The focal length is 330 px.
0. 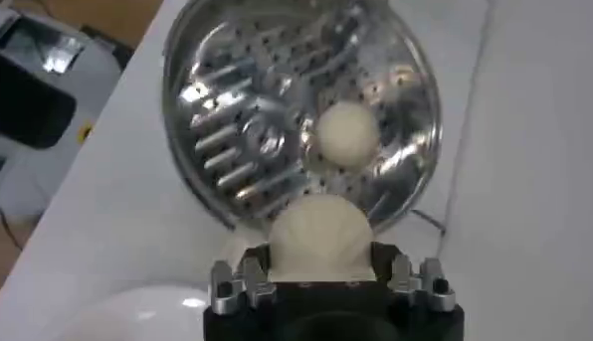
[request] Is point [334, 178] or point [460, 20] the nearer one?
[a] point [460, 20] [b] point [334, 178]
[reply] [b]
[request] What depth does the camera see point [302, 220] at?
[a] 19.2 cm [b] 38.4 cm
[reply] [a]
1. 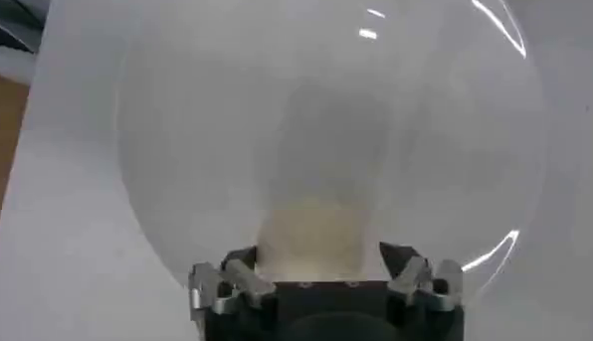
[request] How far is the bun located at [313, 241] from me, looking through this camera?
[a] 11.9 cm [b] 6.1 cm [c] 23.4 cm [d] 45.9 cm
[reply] [c]
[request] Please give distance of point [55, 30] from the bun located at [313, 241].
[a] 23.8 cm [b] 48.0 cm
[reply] [a]
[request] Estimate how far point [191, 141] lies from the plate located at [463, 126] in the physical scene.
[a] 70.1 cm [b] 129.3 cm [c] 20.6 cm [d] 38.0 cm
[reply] [c]
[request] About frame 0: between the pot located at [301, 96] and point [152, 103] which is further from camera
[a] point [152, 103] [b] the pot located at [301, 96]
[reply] [a]
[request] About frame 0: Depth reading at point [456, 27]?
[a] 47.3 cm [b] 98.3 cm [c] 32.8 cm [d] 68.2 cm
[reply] [d]
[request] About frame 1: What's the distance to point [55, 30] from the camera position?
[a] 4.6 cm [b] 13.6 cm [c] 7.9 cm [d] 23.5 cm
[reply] [d]
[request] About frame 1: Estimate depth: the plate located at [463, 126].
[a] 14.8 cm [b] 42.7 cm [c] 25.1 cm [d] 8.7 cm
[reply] [c]
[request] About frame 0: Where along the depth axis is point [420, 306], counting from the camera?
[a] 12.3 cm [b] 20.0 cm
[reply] [a]
